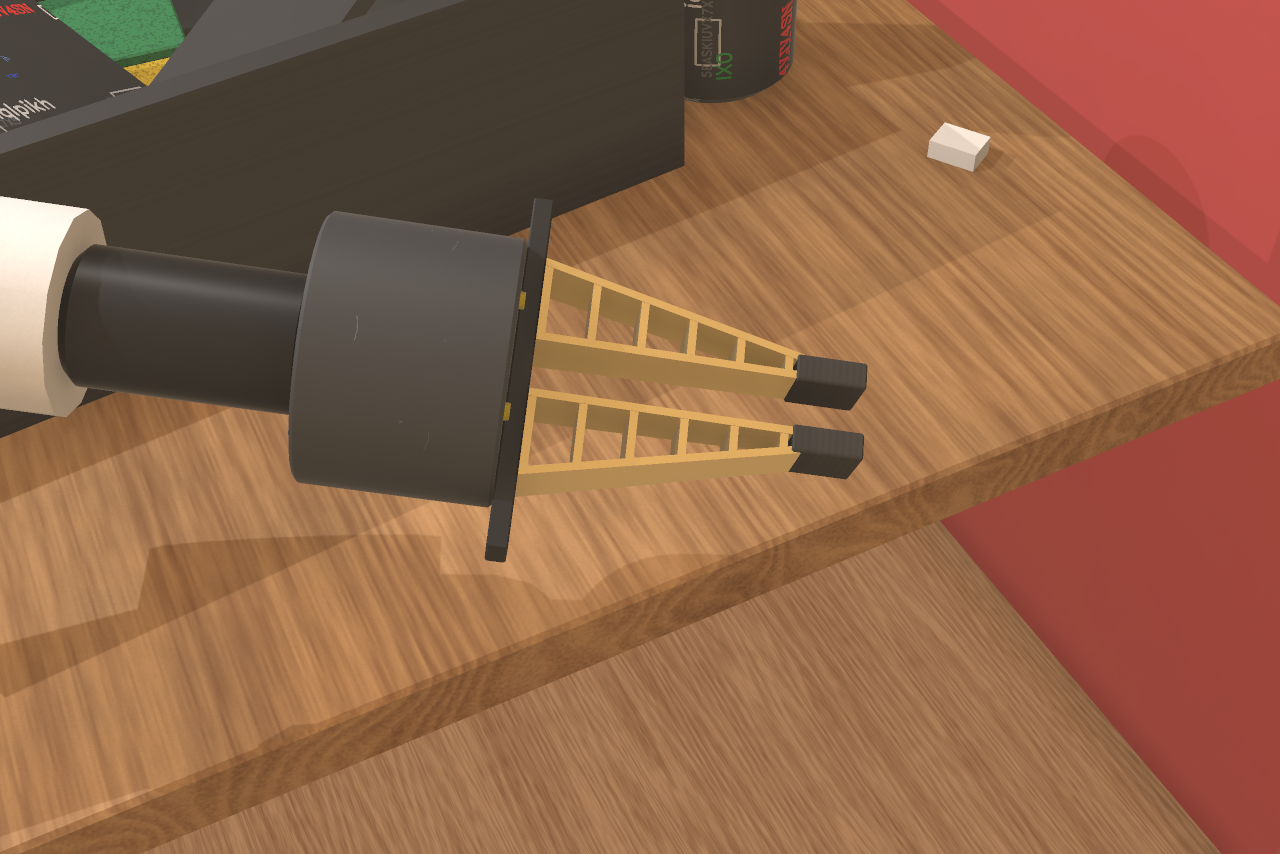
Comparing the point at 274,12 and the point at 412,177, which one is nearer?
the point at 412,177

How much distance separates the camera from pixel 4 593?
54.3cm

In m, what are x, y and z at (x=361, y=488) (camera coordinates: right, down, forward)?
(-0.078, 0.017, 0.424)

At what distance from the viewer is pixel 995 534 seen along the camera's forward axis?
1299 millimetres

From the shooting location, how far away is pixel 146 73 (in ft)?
2.405

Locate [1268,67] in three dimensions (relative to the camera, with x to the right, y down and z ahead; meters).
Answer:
(0.349, -0.200, 0.841)

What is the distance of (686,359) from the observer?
435mm

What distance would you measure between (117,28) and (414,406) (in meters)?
0.439

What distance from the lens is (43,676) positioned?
1.697 ft

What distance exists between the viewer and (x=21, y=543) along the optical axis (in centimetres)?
55.9

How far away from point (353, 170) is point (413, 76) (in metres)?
0.045

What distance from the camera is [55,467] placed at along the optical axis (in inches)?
23.07

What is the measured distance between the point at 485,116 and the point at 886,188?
191mm

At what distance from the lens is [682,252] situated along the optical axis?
2.197 feet

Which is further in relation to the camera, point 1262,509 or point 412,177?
point 1262,509

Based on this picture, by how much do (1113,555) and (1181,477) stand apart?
12.6 centimetres

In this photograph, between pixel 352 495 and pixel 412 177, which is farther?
pixel 412 177
